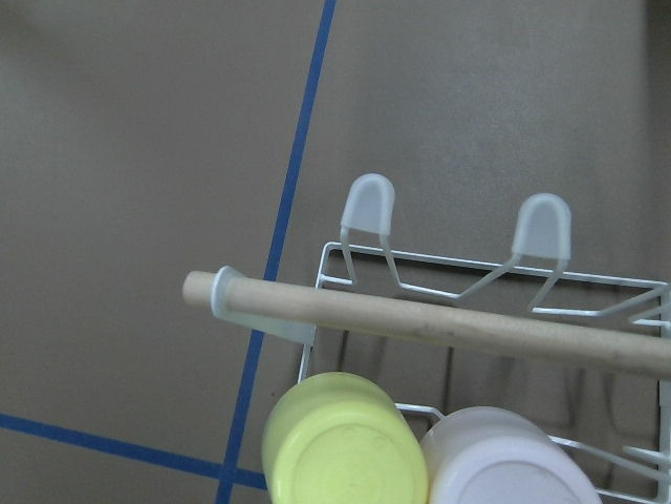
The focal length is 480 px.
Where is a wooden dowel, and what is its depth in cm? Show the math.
Location: (585, 347)
Endpoints: (447, 346), (453, 308)
Span in the image = sqrt((453 - 447)^2 + (346 - 308)^2) = 38 px
Physical span: about 1.3 cm
Depth = focal length * physical span / span in the image = 480 * 1.3 / 38 = 16.4 cm
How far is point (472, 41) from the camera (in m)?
0.39
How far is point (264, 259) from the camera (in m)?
0.37
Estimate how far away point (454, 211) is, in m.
0.35
